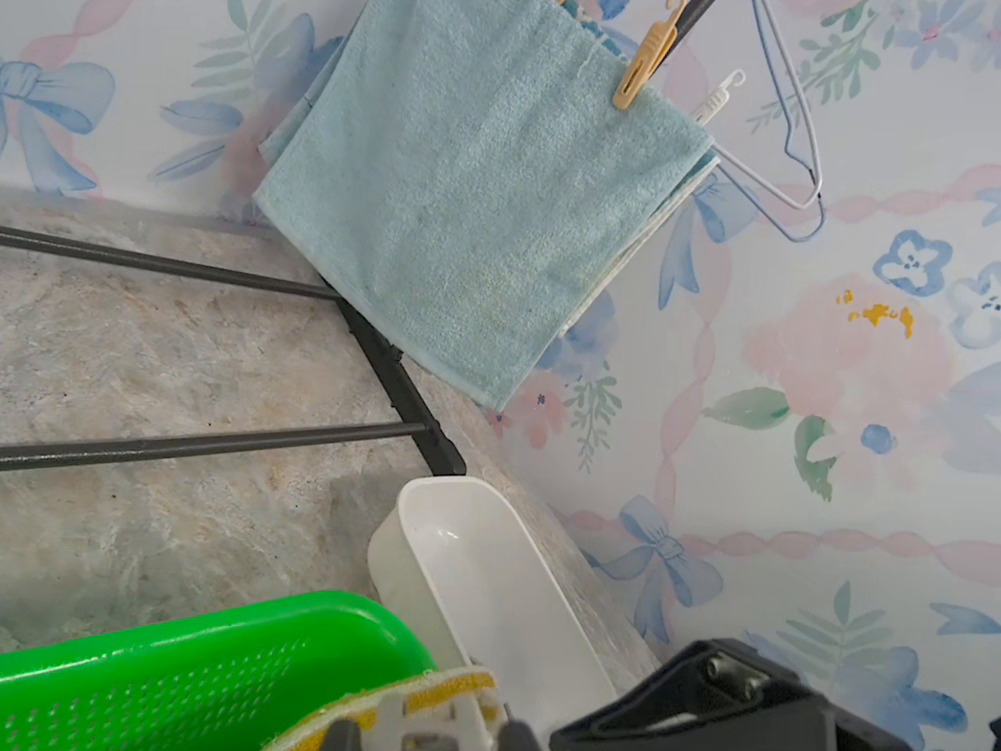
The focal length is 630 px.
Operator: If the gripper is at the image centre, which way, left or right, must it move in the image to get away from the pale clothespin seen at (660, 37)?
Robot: Left
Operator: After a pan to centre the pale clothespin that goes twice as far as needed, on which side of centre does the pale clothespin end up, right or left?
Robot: Left
